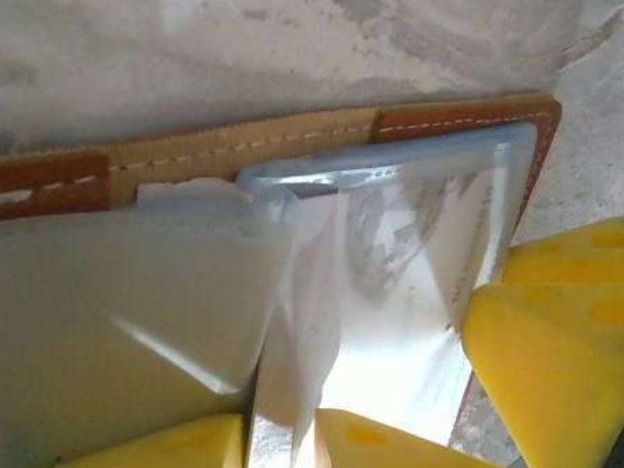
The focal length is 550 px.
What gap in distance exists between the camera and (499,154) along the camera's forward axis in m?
0.10

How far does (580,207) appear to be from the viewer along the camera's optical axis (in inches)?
6.48

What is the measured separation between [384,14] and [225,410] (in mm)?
64

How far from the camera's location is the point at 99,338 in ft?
0.21

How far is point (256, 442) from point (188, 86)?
5.7cm

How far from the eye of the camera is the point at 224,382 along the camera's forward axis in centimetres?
7.9

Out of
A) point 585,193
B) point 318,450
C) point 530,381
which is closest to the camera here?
point 318,450

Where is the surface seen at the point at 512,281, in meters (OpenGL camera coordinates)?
(0.045, -0.011, -0.127)

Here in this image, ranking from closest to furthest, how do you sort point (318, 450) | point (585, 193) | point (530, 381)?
point (318, 450)
point (530, 381)
point (585, 193)

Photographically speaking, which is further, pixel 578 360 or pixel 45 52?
pixel 578 360

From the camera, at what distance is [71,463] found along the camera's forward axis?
0.07 m

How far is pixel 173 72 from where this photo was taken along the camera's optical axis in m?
0.06

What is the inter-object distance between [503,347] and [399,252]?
0.109 ft

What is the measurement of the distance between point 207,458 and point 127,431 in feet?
0.04

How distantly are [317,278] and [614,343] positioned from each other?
47mm

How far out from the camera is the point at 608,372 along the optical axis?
0.283 feet

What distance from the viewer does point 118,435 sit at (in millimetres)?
71

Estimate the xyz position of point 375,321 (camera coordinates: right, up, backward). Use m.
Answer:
(0.011, -0.015, -0.096)

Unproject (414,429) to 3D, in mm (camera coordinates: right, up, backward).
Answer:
(23, -45, -127)

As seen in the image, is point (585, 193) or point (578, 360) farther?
point (585, 193)

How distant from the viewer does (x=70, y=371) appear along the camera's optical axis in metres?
0.06

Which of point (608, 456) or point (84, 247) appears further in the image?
point (608, 456)

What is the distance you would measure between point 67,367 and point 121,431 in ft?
0.05
